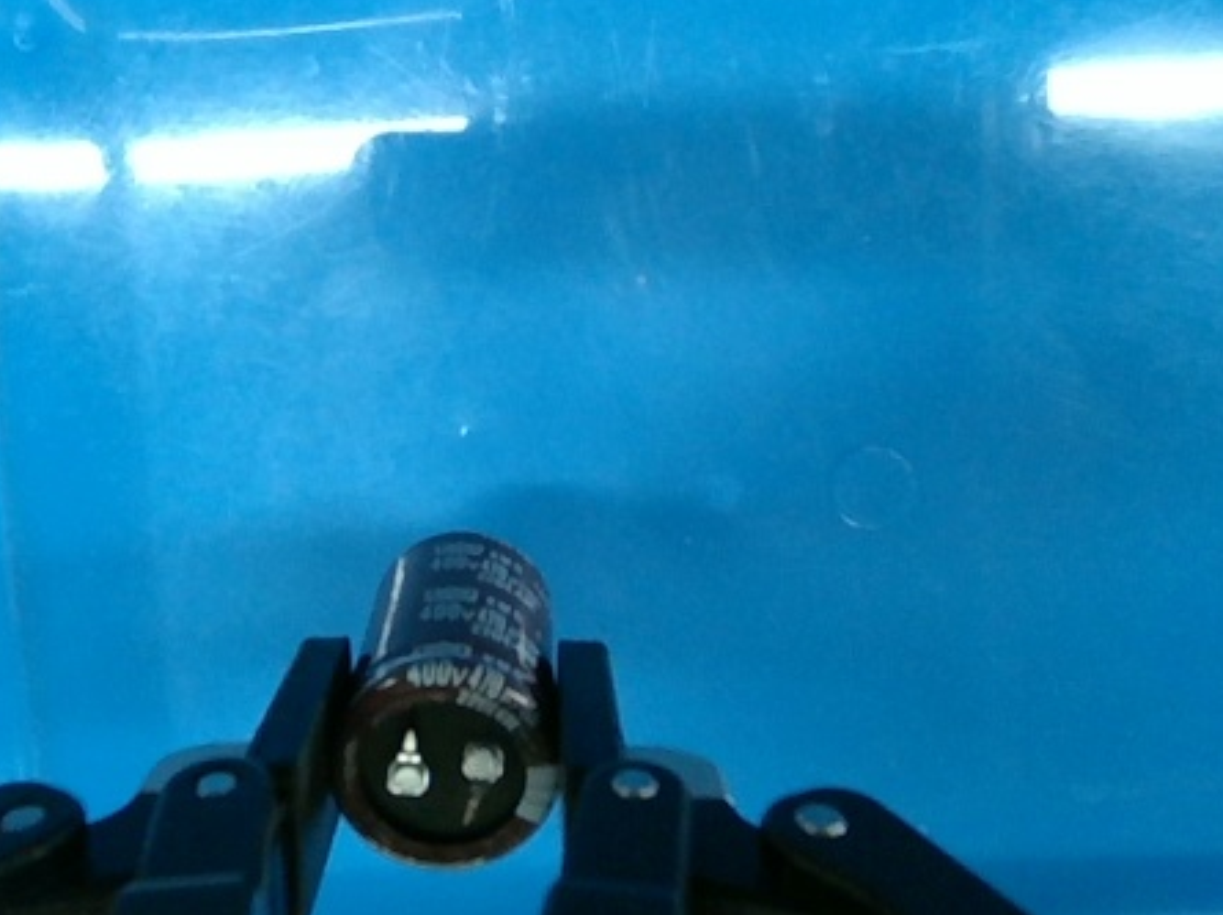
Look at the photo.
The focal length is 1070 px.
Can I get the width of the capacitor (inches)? 1
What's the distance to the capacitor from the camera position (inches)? 5
